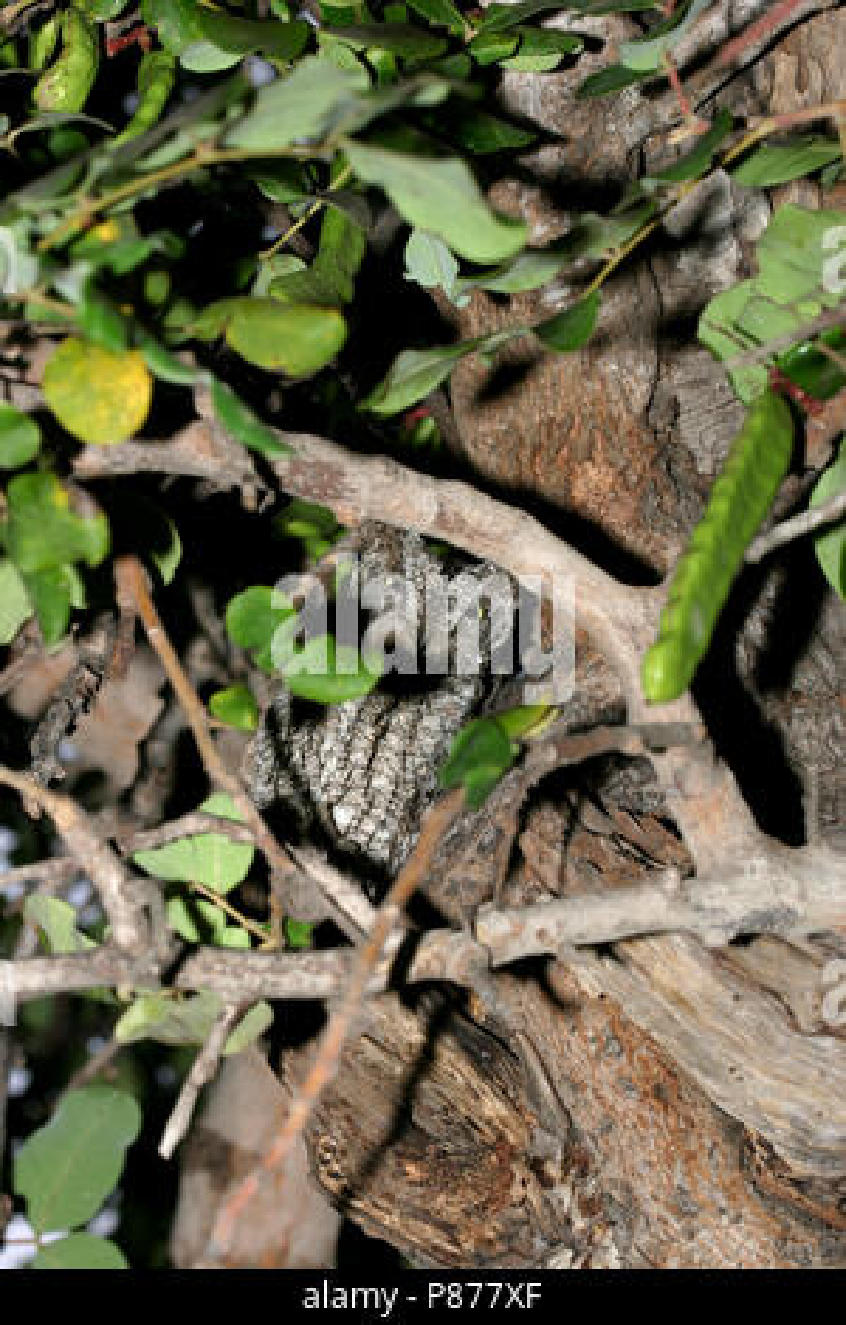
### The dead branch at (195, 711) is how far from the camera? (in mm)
Estimated at 864 millimeters.

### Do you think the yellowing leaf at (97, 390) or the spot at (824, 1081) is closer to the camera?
Pretty sure it's the yellowing leaf at (97, 390).

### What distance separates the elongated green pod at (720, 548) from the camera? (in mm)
Around 795 millimeters.

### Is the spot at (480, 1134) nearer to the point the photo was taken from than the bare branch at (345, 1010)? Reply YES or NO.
NO

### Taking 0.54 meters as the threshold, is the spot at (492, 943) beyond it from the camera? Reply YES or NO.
YES

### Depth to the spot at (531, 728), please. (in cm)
About 85.6 centimeters.

